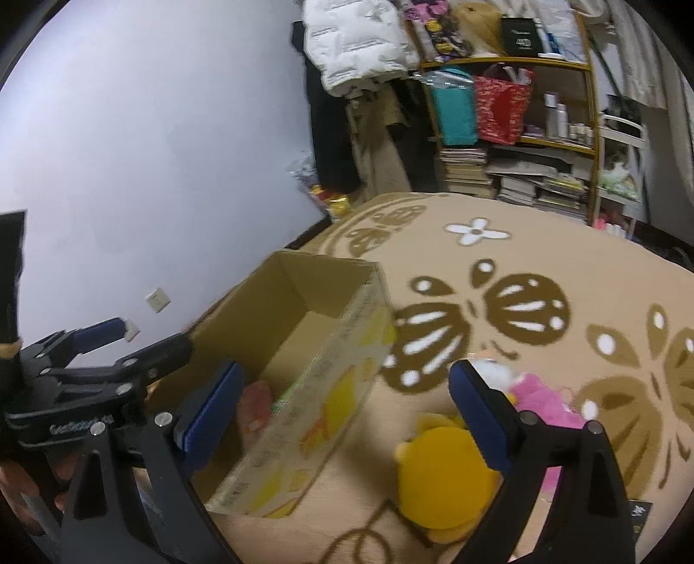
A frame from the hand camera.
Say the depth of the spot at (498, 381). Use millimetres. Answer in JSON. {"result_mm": 188}
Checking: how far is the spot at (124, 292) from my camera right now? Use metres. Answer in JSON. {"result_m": 0.846}
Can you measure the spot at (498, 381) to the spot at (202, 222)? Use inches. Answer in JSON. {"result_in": 46.3}
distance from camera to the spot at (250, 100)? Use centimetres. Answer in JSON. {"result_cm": 93.6}
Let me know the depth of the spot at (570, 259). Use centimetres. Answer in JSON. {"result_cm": 29.3}
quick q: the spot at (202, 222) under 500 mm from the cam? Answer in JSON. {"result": false}
